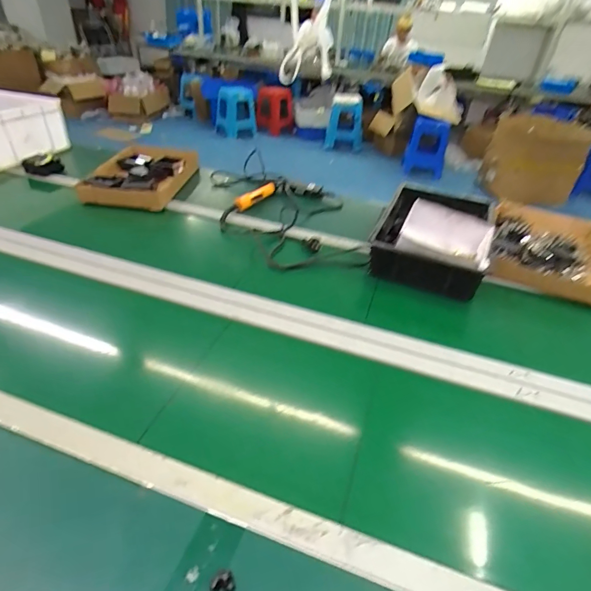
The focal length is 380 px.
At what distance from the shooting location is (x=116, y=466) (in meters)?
0.519

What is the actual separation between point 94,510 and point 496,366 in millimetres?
672

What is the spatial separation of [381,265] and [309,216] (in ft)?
1.182

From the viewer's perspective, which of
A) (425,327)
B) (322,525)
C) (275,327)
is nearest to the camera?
(322,525)

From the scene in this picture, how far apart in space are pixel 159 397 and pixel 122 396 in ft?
0.408

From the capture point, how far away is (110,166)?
135.9cm

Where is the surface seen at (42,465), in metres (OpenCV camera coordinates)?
(-0.339, 0.228, 0.514)

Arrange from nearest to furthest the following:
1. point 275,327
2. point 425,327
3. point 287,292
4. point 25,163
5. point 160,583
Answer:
point 160,583, point 275,327, point 425,327, point 287,292, point 25,163

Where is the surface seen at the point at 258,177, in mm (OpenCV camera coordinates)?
(-130, -411, 1334)

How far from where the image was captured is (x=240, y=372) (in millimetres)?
914

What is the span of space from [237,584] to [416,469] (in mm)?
932

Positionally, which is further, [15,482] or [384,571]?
[15,482]

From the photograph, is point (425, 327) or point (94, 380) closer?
point (425, 327)

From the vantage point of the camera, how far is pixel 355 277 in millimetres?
986

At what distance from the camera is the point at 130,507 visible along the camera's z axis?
47.6cm

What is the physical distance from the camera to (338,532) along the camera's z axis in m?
0.465

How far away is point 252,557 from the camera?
44.0cm

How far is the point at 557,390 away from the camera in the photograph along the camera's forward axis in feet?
2.219

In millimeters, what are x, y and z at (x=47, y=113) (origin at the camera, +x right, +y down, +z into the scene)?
(-937, -689, 1449)

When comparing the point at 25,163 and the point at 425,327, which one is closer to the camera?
the point at 425,327

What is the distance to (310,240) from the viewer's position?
101.7cm

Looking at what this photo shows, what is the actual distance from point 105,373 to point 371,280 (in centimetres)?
95.1

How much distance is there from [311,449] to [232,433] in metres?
0.280
